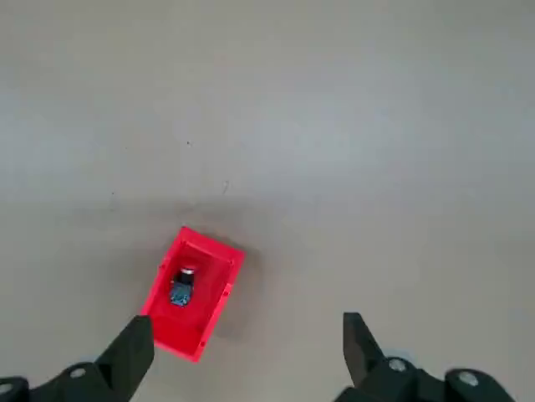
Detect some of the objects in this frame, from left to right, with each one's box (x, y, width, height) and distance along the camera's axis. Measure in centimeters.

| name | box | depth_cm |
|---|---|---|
| red plastic tray | [141, 227, 104, 135] | 54.7 |
| small blue black object | [170, 269, 23, 38] | 54.3 |

